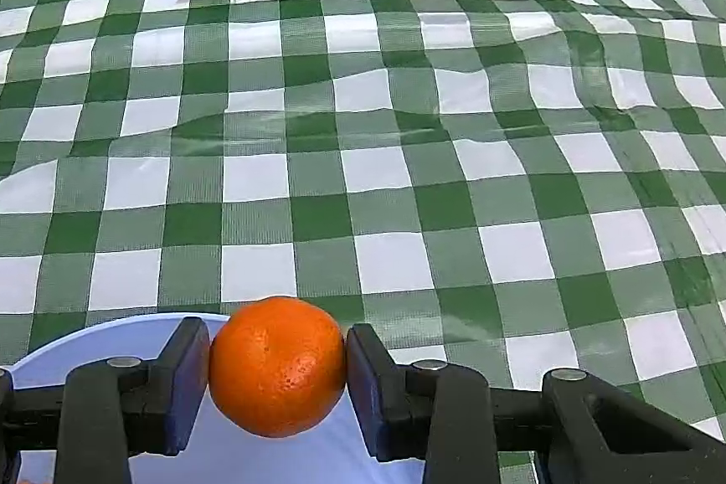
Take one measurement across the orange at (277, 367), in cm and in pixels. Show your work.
Physical span: about 3.1 cm
Opposite edges: (277, 296), (277, 437)
Apparent span = 437 - 296 = 141 px
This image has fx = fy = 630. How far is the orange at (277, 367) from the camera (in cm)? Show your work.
Depth = focal length * physical span / apparent span = 630 * 3.1 / 141 = 13.9 cm
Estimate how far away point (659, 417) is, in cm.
7.2
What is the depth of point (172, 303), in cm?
26.9
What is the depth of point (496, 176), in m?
0.308
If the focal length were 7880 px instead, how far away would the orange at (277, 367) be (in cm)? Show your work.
Depth = focal length * physical span / apparent span = 7880 * 3.1 / 141 = 173.2 cm
